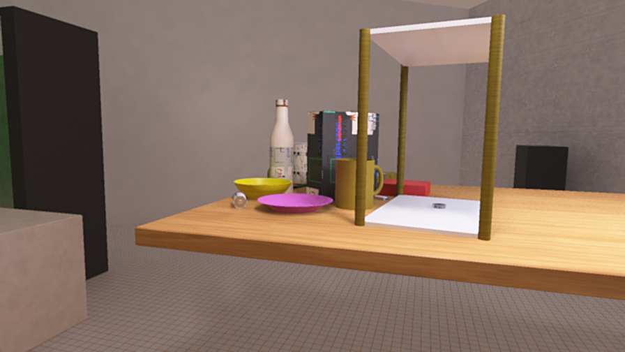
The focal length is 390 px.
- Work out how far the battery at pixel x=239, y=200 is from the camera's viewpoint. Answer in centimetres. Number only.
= 76.2
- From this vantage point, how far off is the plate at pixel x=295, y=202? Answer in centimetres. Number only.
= 81.2
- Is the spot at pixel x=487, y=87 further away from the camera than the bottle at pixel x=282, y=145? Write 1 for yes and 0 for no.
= 0
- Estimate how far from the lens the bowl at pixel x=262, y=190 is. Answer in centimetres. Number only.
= 83.4
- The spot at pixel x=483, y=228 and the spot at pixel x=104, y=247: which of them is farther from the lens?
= spot at pixel x=104, y=247
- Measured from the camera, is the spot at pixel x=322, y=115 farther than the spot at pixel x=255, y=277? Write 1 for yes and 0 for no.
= 0
